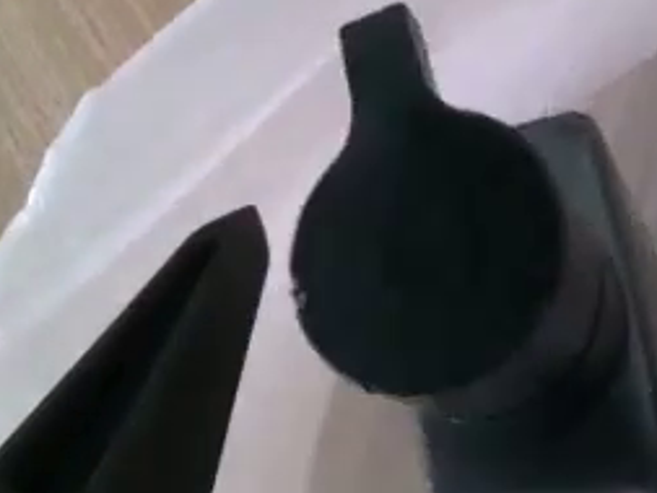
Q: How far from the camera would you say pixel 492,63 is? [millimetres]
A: 188 mm
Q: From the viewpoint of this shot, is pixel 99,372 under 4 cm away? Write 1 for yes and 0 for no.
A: 0
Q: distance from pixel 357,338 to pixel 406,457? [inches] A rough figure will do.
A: 6 in
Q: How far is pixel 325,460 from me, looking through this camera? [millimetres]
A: 215 mm
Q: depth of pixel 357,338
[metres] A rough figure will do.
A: 0.08 m
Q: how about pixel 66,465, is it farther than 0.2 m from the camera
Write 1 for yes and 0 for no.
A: 0
